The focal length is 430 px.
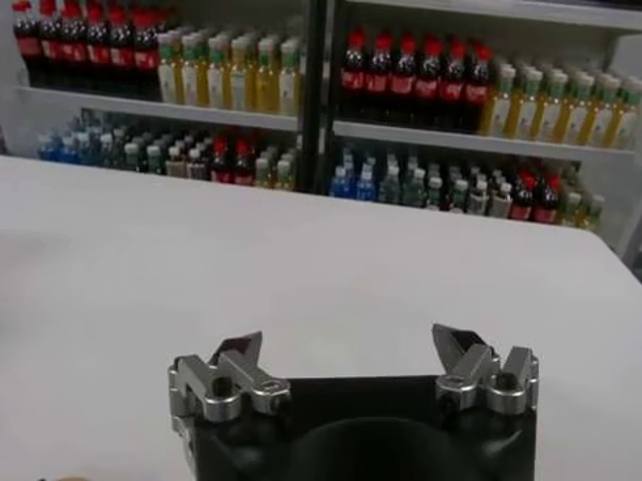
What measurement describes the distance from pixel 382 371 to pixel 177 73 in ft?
4.02

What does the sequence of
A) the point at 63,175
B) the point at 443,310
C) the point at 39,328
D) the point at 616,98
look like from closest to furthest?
the point at 39,328, the point at 443,310, the point at 63,175, the point at 616,98

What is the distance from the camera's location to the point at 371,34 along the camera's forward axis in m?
1.41

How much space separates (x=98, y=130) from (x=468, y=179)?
1256 mm

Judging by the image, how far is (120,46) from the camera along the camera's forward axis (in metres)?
1.30

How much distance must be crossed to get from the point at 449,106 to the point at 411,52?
0.616 feet

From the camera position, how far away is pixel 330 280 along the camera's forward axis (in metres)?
0.46

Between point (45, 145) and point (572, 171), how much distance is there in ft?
5.77

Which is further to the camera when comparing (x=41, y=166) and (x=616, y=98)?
(x=616, y=98)

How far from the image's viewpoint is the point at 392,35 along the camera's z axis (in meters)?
1.40

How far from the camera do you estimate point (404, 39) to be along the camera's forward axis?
1.22 m

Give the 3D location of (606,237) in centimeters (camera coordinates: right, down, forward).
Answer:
(93.1, -1.0, 136.6)

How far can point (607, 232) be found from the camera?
1.36m

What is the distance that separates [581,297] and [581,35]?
133.9cm

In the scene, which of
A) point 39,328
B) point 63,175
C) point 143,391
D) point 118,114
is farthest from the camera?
point 118,114

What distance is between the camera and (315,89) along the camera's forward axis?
1175mm

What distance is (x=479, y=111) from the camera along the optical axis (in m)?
1.26

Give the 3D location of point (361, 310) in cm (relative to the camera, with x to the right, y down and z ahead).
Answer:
(4.0, 6.9, 42.3)

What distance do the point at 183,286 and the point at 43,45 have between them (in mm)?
1280

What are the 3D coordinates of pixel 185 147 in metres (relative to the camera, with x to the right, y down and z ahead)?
(-0.451, -0.310, 1.466)

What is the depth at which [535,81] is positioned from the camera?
1.19 meters

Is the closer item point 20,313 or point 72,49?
point 20,313

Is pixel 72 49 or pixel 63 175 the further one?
pixel 72 49
